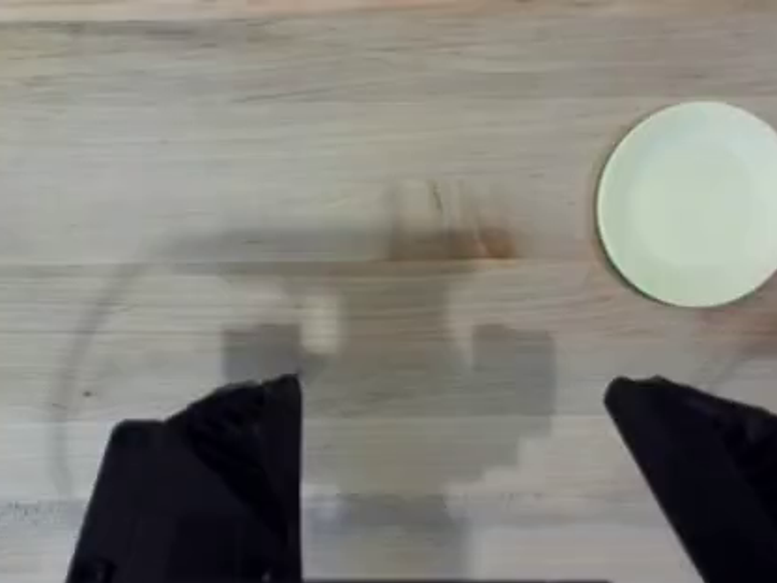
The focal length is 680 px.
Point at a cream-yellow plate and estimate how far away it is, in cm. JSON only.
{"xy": [697, 202], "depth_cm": 38.7}
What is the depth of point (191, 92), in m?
0.389
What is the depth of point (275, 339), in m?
0.397
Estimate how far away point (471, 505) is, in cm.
40.2
